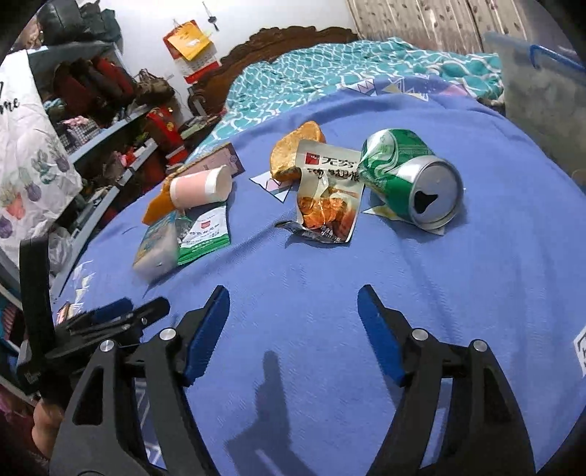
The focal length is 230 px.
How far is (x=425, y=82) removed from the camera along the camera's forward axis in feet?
1.186

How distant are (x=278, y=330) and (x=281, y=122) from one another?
464 millimetres

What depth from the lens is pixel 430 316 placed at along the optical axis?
11.7 cm

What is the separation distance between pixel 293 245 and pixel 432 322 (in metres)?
0.134

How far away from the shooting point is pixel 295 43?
156.3 centimetres

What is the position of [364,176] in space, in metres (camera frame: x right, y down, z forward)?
(0.062, -0.051, 0.185)

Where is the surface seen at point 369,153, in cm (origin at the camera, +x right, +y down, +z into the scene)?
(7.1, -7.5, 19.0)

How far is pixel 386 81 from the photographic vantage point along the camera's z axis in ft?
1.369

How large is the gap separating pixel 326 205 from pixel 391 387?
0.516 feet

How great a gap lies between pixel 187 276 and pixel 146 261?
5.9cm

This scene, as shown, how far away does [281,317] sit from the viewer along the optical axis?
0.517ft

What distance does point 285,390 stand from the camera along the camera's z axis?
0.118 metres

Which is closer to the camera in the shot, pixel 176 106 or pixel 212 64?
pixel 212 64

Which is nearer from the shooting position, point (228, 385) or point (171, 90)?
point (228, 385)

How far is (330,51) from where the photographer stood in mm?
1428

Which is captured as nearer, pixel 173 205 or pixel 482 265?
pixel 482 265

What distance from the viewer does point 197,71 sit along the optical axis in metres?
1.638
